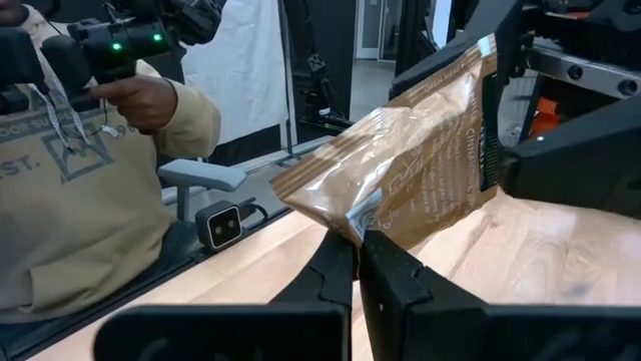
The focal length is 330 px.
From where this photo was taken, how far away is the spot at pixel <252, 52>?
About 101.4 inches
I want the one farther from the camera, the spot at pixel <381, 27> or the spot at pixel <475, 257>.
The spot at pixel <381, 27>
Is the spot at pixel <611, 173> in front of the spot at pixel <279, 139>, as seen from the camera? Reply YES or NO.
YES
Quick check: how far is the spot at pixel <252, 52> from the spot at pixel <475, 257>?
About 101.2 inches
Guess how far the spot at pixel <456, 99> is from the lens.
About 4.0 inches
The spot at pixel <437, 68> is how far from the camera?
About 5.1 inches
